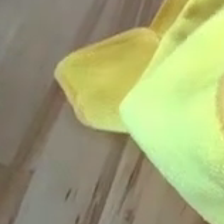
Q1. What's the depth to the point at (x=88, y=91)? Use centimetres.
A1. 29.9 centimeters

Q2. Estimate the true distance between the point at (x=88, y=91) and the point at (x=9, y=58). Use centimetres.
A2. 5.5 centimeters

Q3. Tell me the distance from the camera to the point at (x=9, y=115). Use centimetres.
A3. 30.2 centimeters

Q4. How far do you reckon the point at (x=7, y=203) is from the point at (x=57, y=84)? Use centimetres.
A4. 7.8 centimeters

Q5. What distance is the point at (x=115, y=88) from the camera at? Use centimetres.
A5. 29.9 centimeters

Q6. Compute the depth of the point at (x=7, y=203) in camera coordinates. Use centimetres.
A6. 28.2 centimeters

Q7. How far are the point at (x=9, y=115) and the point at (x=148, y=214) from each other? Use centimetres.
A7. 10.3 centimeters

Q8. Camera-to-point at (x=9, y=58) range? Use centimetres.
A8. 31.5 centimeters

